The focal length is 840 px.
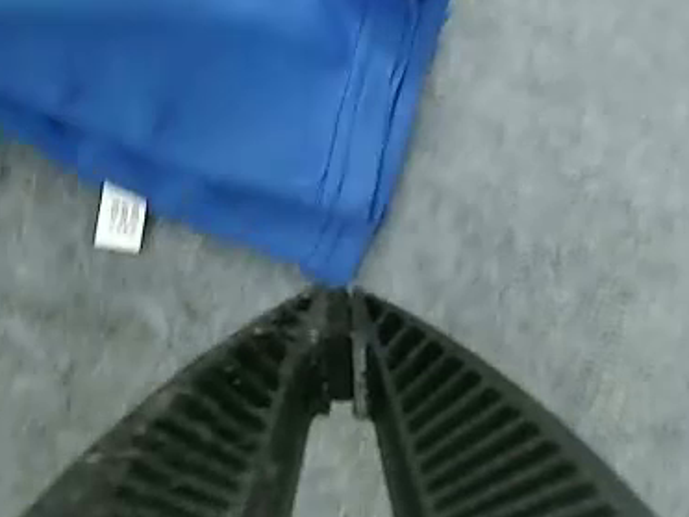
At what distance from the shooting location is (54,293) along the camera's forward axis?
0.267m

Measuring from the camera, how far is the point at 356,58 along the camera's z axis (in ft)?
1.023

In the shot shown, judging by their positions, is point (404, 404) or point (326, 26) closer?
point (404, 404)

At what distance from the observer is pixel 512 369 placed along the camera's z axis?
306 mm

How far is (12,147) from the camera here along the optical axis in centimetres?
27.6

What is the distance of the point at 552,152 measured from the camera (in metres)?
0.341

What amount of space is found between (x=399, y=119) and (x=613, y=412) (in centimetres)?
13.6

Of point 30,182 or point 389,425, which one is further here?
point 30,182

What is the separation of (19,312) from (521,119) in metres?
0.201

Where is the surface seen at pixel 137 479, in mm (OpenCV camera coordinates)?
(-22, 23, 95)

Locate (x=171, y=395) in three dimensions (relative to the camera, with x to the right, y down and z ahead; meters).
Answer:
(-0.021, 0.017, 0.107)

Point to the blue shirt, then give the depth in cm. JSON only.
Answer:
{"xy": [141, 19], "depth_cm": 28.3}

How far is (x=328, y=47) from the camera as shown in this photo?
30.9 cm

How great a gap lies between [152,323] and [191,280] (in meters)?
0.018

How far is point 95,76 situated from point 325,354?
18.4cm

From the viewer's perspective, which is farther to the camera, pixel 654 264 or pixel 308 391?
pixel 654 264

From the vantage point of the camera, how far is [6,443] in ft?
0.831

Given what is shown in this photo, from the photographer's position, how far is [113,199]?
0.279 meters
